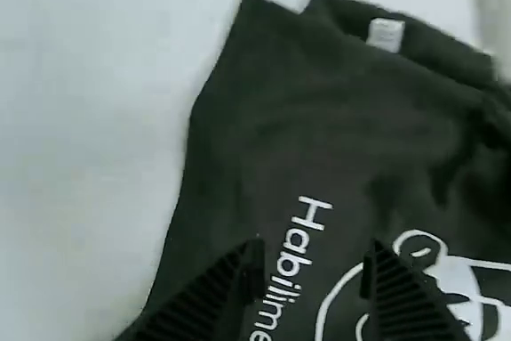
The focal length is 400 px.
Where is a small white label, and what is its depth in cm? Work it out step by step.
Pixel: (387, 36)
Edges: (369, 31), (402, 37)
Size in the image = √((402 - 369)² + (37 - 31)²) = 34 px
Real size ≈ 1.8 cm
Distance = focal length × real size / size in the image = 400 × 1.8 / 34 = 21.2 cm
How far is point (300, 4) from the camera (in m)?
0.224
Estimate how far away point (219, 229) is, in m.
0.247
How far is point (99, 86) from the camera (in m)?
0.247
